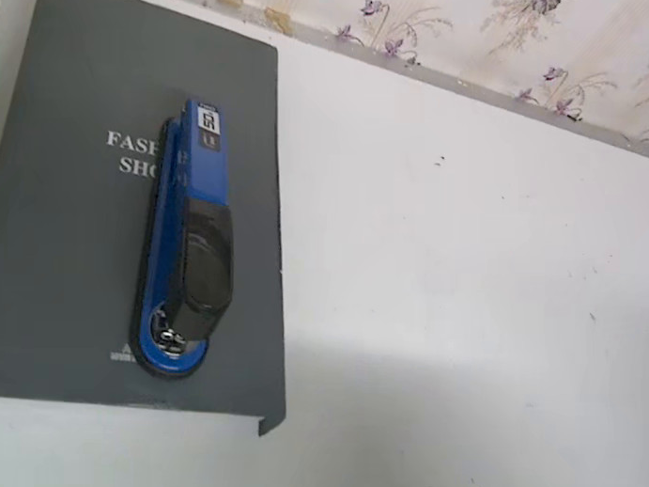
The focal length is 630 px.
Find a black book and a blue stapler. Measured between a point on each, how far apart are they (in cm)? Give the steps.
Black book: pixel (118, 58), depth ~ 41.6 cm
Blue stapler: pixel (187, 266), depth ~ 29.9 cm
Offset in the image plane ~ 13.6 cm
Depth offset = 41.6 - 29.9 = 11.7 cm
Total distance = sqrt(offset in the image plane**2 + depth offset**2) = sqrt(13.6**2 + 11.7**2) = 17.9 cm
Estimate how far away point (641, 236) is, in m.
0.660
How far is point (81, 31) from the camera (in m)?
0.414
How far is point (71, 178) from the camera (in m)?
0.357
